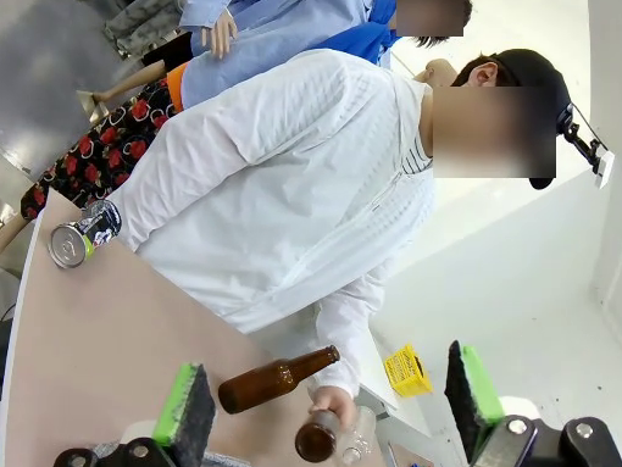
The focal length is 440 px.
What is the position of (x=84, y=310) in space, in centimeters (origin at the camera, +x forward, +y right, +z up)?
(46.0, -26.1, -8.7)

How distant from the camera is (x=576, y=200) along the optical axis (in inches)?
97.88

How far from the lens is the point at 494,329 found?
11.200ft

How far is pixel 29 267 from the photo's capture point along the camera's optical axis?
1.330ft

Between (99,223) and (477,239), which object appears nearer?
(99,223)

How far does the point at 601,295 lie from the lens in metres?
3.275

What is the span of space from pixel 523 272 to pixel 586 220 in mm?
593

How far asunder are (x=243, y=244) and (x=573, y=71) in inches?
151.19

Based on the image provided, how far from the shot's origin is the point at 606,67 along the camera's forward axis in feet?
5.732

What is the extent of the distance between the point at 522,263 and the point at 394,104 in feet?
8.422

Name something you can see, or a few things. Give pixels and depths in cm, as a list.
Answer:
- black can (83, 234): 44.1 cm

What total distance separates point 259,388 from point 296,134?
1.251ft

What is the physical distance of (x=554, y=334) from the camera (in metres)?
3.427

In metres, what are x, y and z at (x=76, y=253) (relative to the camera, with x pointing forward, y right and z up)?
(0.441, -0.259, -0.020)

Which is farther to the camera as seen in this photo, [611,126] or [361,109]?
[611,126]

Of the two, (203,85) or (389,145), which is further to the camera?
(203,85)

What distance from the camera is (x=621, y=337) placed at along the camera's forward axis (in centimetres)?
314.4

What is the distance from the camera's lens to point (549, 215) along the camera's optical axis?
2.535 meters
